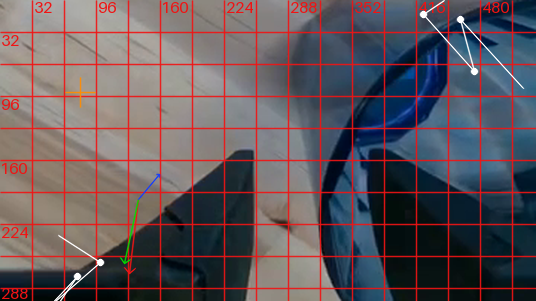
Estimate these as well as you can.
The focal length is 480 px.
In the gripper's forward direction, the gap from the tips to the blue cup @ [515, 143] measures 0.073 meters.
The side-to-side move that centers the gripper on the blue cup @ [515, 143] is 0.085 meters to the right.
